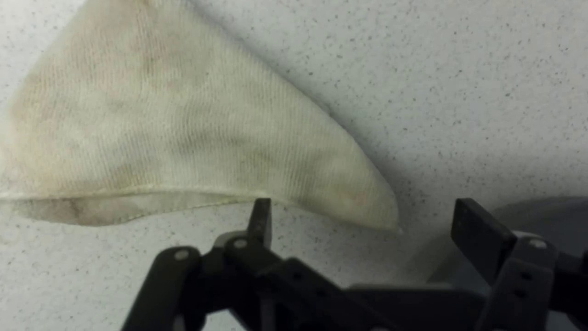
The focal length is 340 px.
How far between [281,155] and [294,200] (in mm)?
27

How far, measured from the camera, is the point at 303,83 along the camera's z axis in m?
0.200

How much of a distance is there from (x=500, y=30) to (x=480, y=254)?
13.7 cm

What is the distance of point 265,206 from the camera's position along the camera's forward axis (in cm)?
14.6

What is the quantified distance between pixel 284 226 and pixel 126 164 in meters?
0.102

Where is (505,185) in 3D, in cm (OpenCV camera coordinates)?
(13.8, 1.3, 22.2)

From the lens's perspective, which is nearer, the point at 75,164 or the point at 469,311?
the point at 469,311

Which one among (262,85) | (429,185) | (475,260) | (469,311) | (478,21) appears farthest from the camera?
(429,185)

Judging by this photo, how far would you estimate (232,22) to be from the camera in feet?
0.621

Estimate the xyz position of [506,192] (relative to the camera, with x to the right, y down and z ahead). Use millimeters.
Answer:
(140, 17, 224)

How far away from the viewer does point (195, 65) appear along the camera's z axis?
16.7 cm

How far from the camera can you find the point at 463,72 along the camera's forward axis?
0.662 ft

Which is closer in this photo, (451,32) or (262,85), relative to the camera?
(262,85)

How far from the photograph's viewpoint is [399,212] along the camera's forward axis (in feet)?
0.737

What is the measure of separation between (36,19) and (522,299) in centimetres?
25.0

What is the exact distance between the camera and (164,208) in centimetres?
21.0

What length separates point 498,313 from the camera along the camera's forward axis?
0.075 meters

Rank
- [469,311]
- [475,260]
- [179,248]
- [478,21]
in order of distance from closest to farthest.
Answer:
[469,311] → [179,248] → [475,260] → [478,21]

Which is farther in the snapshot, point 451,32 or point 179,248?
point 451,32

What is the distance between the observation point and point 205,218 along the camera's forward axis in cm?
22.0

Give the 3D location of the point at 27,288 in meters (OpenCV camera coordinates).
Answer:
(-0.181, 0.083, 0.228)

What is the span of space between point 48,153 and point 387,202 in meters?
0.185

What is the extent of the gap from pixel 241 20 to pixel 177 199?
11.1 centimetres
